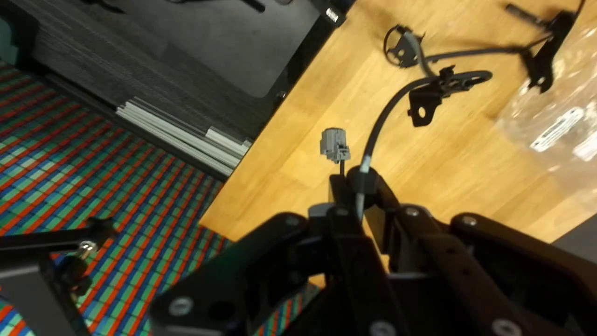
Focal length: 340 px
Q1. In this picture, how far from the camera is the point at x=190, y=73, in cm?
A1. Approximately 109.7 cm.

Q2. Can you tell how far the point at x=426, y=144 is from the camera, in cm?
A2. I'd say 59.4 cm.

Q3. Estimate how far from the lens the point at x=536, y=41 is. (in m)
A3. Depth: 0.503 m.

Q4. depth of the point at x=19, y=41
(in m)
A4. About 1.058 m from the camera.

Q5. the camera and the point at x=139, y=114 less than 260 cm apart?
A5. yes

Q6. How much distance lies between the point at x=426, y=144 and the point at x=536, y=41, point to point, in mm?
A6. Around 213 mm, point to point.

